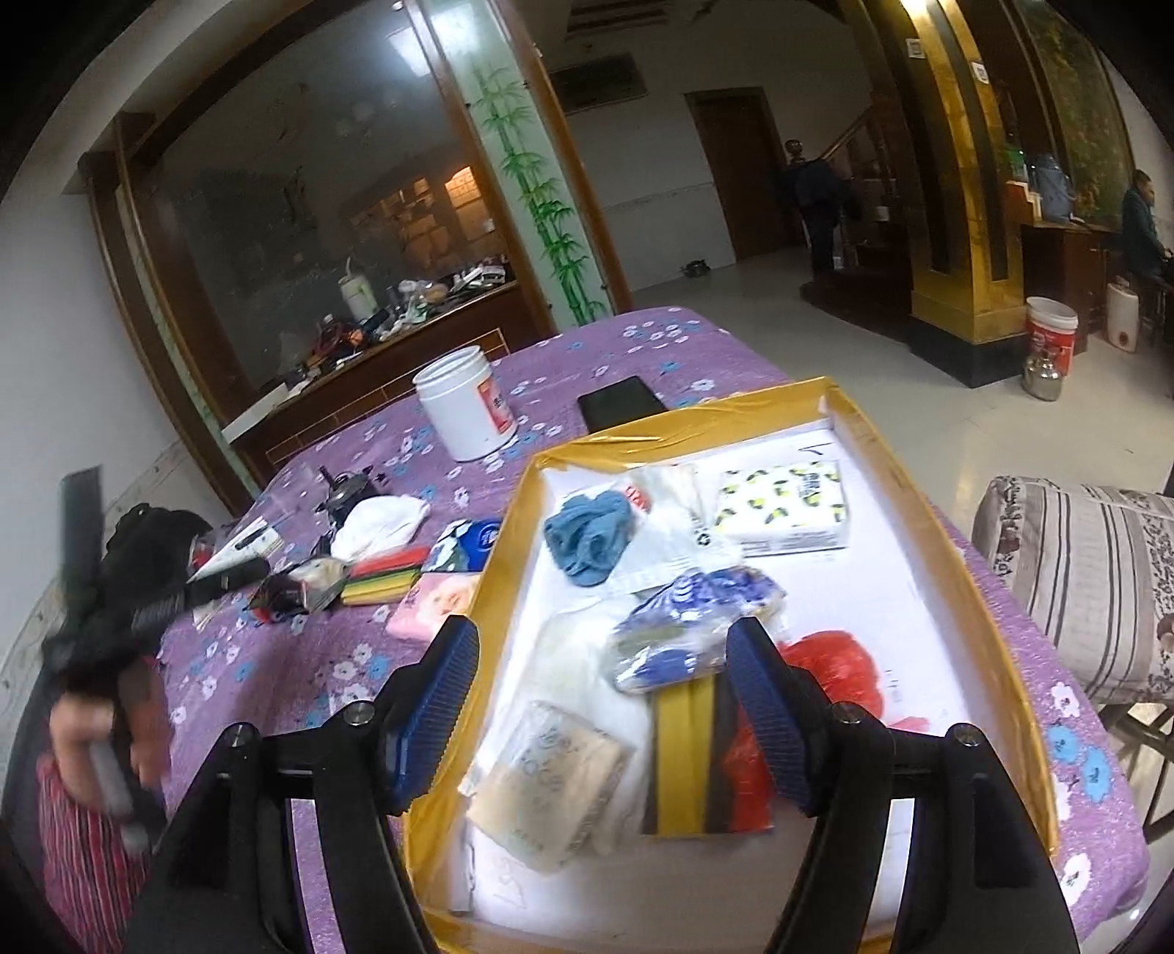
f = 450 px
**For the part of the yellow-edged box at column 968, row 590 to be kept by the crop, which half of the frame should be trimmed off, right or left?**
left

**Is the horizontal gap from the red plastic bag at column 836, row 660 to the right edge bigger than half the image width?**
no

**After spinning the image a full circle, would the lemon-print tissue pack at column 785, row 506 lie right or left of centre?**
right

